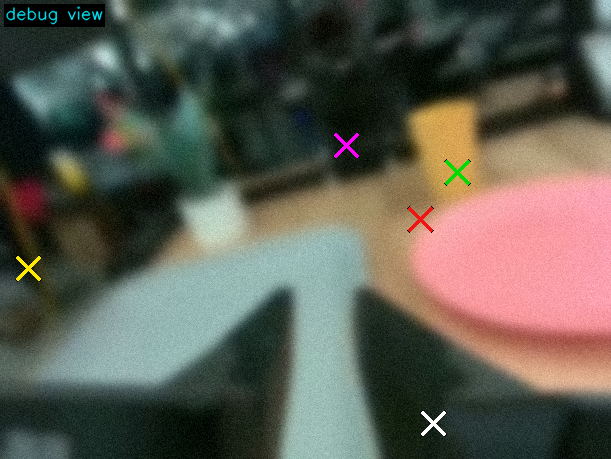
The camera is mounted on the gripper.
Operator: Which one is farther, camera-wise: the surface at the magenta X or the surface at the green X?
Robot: the surface at the magenta X
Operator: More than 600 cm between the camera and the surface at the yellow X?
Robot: no
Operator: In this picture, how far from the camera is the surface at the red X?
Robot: 54.3 cm
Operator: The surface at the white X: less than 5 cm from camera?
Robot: no
